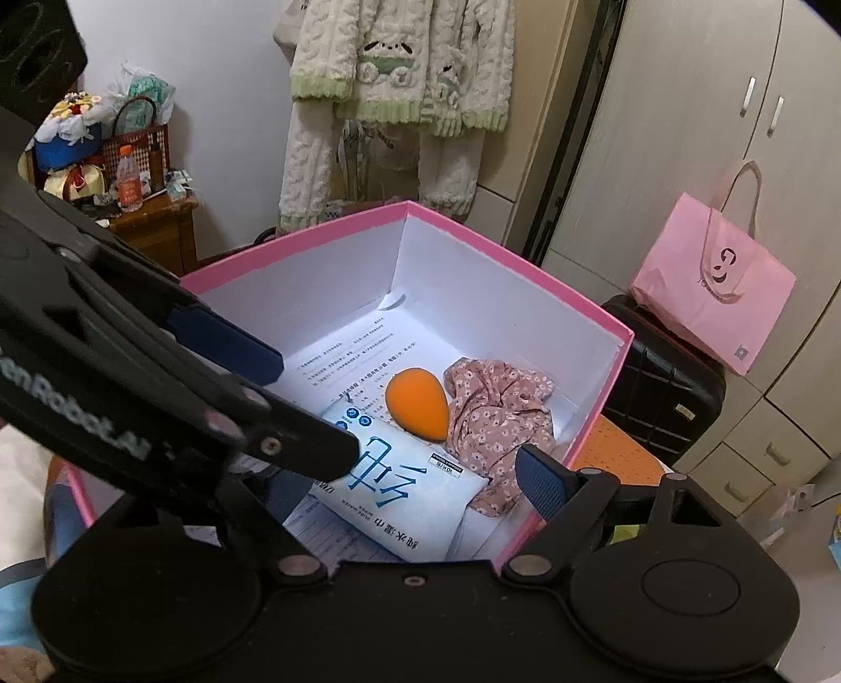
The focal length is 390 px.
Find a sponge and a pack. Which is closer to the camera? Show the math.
Sponge: at (418, 401), depth ≈ 26.2 cm
Pack: at (404, 494), depth ≈ 22.6 cm
Comparison: 22.6 < 26.2
Closer to the camera: pack
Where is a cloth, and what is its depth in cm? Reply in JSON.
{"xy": [499, 426], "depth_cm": 25.5}
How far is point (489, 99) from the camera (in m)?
0.801
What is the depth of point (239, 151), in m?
1.152
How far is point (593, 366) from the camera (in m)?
0.264
